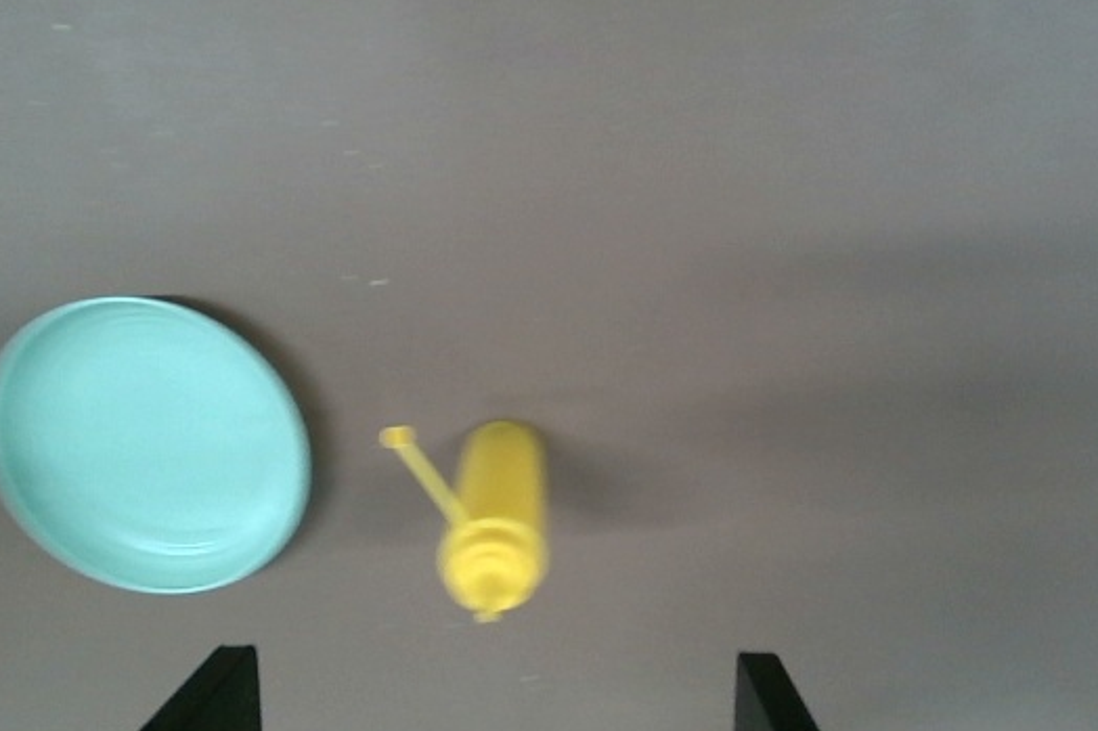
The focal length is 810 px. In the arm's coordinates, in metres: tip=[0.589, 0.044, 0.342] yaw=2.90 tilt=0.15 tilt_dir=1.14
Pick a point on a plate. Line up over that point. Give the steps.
Plate: at (143, 445)
Where the gripper would land: (550, 320)
Offset right in the picture ≈ -0.265 m
Offset up in the picture ≈ -0.080 m
Picture right, in the arm's axes = (cos(yaw), sin(yaw)) = (cos(2.90), sin(2.90)) = (-0.971, 0.239)
Picture up, in the arm's axes = (-sin(yaw), cos(yaw)) = (-0.239, -0.971)
Move = offset right · picture right + offset up · picture up = -0.265 · (-0.971, 0.239) + (-0.080) · (-0.239, -0.971) = (0.276, 0.014) m
New position = tip + move = (0.589, 0.044) + (0.276, 0.014) = (0.865, 0.058) m
Length of the move = √(0.276² + 0.014²) = 0.276 m
Lined up to begin with (within 0.02 m)? 0.276 ≥ 0.02, so no
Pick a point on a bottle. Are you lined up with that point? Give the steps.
Bottle: at (493, 516)
Where the gripper would land: (550, 320)
Offset right in the picture ≈ -0.024 m
Offset up in the picture ≈ -0.069 m
Picture right, in the arm's axes = (cos(yaw), sin(yaw)) = (cos(2.90), sin(2.90)) = (-0.971, 0.239)
Picture up, in the arm's axes = (-sin(yaw), cos(yaw)) = (-0.239, -0.971)
Move = offset right · picture right + offset up · picture up = -0.024 · (-0.971, 0.239) + (-0.069) · (-0.239, -0.971) = (0.040, 0.061) m
New position = tip + move = (0.589, 0.044) + (0.040, 0.061) = (0.629, 0.105) m
Length of the move = √(0.040² + 0.061²) = 0.073 m
Lined up (within 0.02 m)? 0.073 ≥ 0.02, so no
